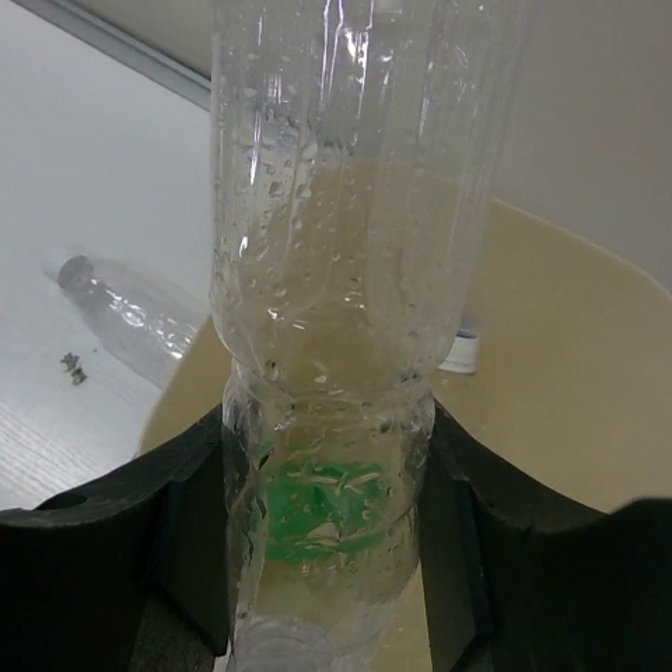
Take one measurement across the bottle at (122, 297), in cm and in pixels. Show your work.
Actual size ≈ 6.9 cm
Endpoints: (97, 336), (139, 273)
Size in the image = √((139 - 97)² + (336 - 273)²) = 76 px
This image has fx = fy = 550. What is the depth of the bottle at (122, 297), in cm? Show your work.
Depth = focal length · actual size / size in the image = 550 · 6.9 / 76 = 49.9 cm
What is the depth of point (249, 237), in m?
0.117
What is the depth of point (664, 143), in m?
0.437
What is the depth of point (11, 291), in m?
0.475
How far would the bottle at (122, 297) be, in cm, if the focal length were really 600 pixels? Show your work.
Depth = focal length · actual size / size in the image = 600 · 6.9 / 76 = 54.5 cm
